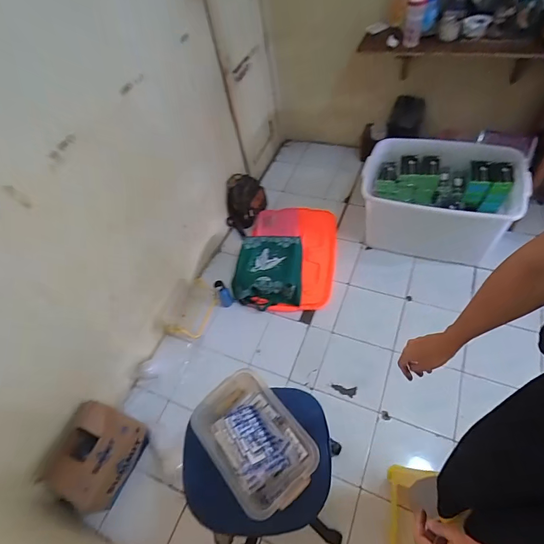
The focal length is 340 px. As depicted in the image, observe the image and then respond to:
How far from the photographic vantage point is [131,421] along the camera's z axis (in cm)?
148.0

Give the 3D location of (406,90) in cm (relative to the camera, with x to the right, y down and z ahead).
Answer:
(85.3, -114.7, 217.7)

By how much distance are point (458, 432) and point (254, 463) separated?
0.98 meters

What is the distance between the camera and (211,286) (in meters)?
1.78

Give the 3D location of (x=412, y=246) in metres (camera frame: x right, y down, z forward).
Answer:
(0.733, -0.131, 1.791)

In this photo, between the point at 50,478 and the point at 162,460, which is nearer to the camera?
the point at 50,478

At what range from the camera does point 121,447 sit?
138.5 centimetres

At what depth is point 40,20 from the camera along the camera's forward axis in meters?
1.03

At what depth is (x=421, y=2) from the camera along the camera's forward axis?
1.79 m

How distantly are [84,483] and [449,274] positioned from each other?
6.122ft

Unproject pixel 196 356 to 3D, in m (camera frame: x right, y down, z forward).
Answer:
(-0.371, 0.414, 1.695)

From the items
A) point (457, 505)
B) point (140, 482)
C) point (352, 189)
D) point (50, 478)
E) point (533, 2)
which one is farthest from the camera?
point (352, 189)

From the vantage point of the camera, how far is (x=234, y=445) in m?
0.91

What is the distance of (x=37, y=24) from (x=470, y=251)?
6.500 ft

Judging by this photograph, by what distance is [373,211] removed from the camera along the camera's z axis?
1.73m

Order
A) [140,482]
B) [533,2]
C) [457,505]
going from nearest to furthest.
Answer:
[457,505] < [140,482] < [533,2]

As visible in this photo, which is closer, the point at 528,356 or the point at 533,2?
the point at 528,356

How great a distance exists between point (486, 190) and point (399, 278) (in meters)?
0.61

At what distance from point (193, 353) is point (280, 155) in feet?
4.94

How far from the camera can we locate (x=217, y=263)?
1.98 metres

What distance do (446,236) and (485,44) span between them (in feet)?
3.15

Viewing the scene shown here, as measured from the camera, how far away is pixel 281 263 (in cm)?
181.5

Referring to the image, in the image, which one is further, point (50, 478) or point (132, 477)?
point (132, 477)
